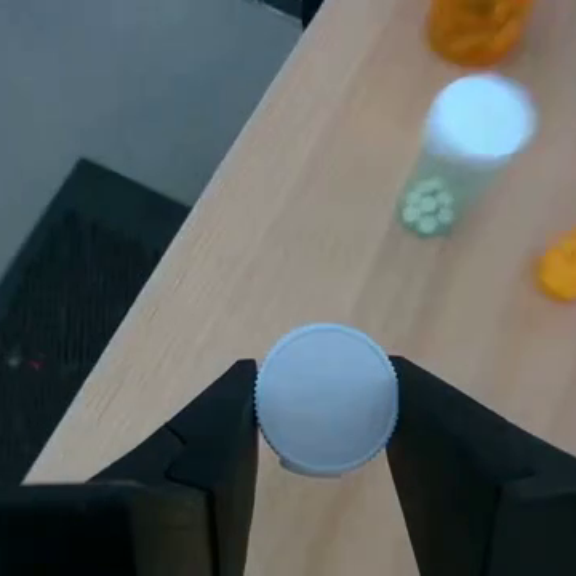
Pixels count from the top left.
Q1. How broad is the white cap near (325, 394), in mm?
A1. 25 mm

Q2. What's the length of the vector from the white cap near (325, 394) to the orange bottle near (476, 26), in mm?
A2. 185 mm

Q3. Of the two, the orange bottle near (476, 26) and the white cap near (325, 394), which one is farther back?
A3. the orange bottle

